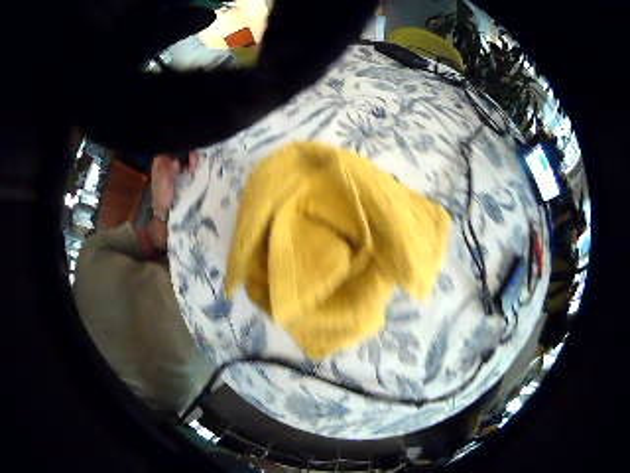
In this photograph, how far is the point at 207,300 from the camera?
5.59 inches

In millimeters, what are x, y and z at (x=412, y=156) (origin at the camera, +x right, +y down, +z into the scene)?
(114, -88, 153)

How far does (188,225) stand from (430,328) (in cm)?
32.5

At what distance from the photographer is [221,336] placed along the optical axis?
133 millimetres

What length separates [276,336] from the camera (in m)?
0.13

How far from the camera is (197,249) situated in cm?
15.3

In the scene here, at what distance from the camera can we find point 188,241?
15.6 cm

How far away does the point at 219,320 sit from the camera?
0.14m

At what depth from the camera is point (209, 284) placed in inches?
5.70

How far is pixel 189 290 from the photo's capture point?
0.473 feet

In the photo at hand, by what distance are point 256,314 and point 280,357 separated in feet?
0.19

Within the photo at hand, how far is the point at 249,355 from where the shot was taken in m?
0.13

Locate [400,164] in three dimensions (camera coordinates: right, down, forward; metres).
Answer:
(0.095, -0.074, 0.152)

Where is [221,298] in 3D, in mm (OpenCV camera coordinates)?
(-114, 82, 142)
